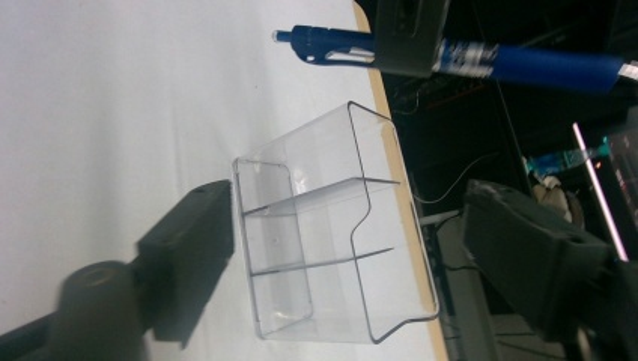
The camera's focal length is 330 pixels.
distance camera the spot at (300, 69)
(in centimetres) 34 cm
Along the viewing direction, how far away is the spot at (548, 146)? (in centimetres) 131 cm
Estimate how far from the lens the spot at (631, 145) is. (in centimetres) 118 cm
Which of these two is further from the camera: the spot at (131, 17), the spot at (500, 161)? The spot at (500, 161)
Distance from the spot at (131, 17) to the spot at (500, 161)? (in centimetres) 160 cm
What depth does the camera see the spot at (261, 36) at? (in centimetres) 30 cm
